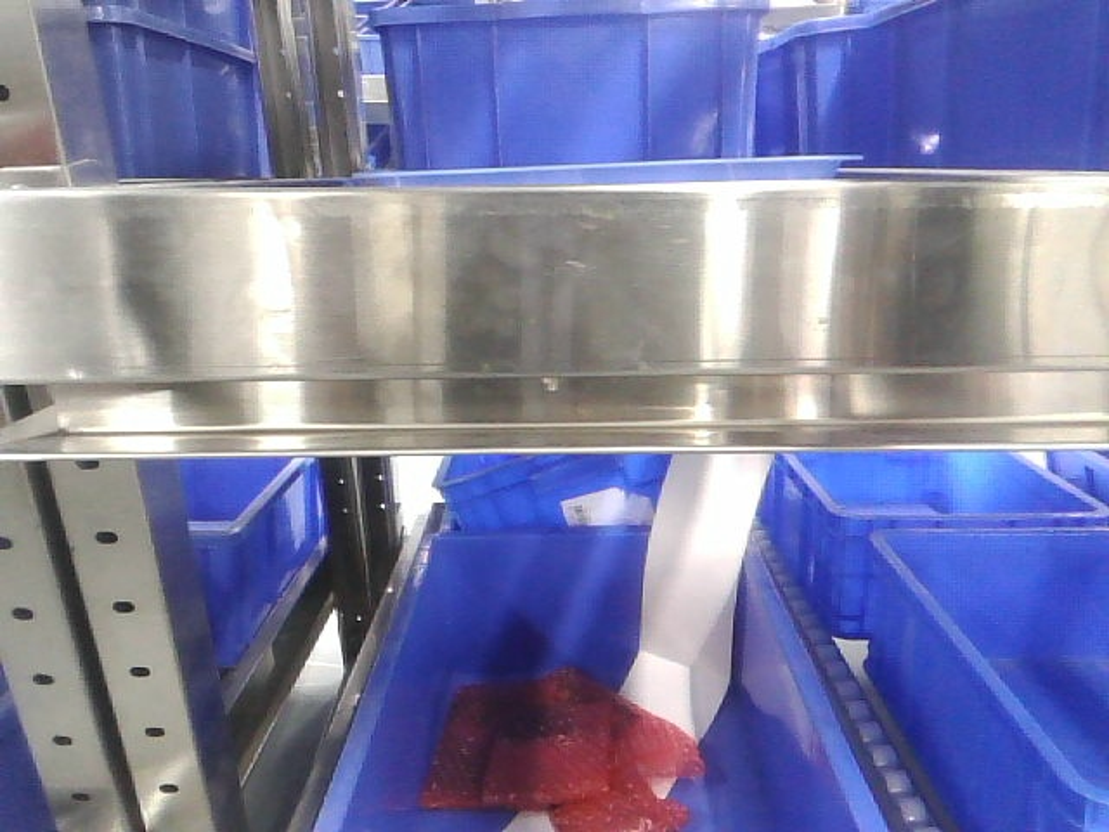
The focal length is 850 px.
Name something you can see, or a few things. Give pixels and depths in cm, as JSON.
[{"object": "blue plastic tray", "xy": [744, 165], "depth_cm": 53.7}, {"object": "stainless steel shelf rail", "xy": [529, 314], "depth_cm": 31.2}]
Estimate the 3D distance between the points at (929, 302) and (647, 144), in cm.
52.2
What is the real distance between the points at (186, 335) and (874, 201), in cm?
25.3
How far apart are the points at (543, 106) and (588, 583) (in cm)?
49.4
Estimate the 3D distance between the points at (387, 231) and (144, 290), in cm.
9.2
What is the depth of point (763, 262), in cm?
30.5
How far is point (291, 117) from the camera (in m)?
1.058
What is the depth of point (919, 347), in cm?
31.5
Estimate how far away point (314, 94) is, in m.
1.020
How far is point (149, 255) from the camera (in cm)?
30.6
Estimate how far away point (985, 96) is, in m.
0.671
